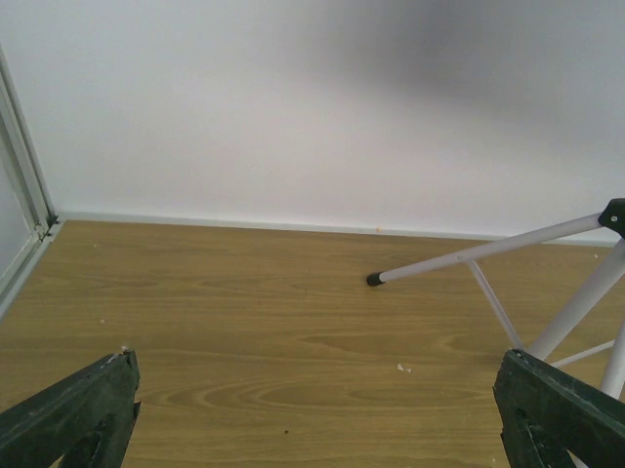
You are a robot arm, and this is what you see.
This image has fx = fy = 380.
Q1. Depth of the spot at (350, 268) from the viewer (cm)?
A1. 58.6 centimetres

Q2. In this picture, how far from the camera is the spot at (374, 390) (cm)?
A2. 43.1 centimetres

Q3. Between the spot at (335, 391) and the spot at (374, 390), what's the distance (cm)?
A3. 4.5 centimetres

